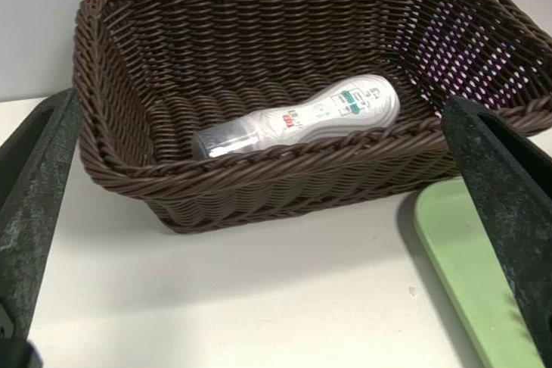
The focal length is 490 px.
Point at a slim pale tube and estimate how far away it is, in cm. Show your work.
Location: (299, 119)
Opposite edges: (193, 138), (398, 96)
Apparent span = √((398 − 193)² + (138 − 96)²) = 209 px
Physical span ≈ 15.2 cm
Depth = focal length × physical span / apparent span = 490 × 15.2 / 209 = 35.6 cm
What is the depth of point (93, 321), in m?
0.292
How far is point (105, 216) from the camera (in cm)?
34.6
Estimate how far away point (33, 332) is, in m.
0.288
